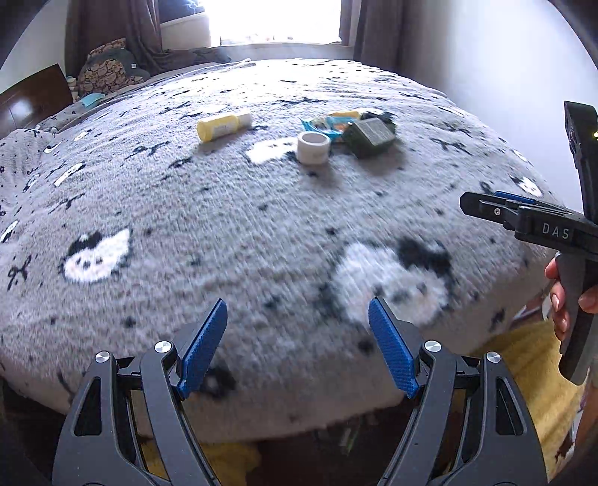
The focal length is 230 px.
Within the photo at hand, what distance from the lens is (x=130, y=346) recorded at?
4.16 inches

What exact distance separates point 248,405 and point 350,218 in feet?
0.481

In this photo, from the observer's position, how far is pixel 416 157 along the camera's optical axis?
0.822ft

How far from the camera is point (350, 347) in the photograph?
0.121m

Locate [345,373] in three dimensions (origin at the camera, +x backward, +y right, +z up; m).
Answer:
(-0.117, 0.027, -0.078)

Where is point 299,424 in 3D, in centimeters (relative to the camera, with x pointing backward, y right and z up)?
(-9.7, 0.0, -10.1)

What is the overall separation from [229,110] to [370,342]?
401 millimetres

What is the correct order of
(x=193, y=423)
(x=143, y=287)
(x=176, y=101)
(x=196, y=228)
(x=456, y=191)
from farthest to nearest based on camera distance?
1. (x=176, y=101)
2. (x=456, y=191)
3. (x=196, y=228)
4. (x=143, y=287)
5. (x=193, y=423)

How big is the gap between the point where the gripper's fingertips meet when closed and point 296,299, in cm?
0.3

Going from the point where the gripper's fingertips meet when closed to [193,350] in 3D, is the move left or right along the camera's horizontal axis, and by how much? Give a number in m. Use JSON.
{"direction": "left", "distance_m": 0.041}

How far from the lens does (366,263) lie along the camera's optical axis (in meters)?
0.145

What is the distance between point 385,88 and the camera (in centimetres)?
52.2

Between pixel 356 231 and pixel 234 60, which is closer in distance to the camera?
pixel 356 231

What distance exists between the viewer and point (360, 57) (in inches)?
49.00

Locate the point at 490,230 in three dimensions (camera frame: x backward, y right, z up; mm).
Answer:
(-172, 190, 10)

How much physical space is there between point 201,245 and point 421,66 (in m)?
1.983

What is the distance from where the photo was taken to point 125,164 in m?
0.248

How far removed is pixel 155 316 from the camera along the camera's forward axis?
120 mm

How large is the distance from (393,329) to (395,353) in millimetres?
11

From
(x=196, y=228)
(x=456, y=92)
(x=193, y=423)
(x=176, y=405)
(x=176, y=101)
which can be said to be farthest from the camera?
(x=456, y=92)

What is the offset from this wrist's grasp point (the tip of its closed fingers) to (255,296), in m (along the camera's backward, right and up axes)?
(-0.002, -0.026, 0.002)

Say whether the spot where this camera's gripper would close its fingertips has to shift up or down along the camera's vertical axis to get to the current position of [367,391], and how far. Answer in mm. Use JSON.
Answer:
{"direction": "down", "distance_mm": 53}

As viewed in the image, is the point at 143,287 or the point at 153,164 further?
the point at 153,164

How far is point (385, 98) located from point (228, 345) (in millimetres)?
561

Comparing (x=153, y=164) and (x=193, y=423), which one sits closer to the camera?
(x=193, y=423)

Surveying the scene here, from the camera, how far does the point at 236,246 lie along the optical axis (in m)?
0.154

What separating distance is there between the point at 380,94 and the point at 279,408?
24.09 inches
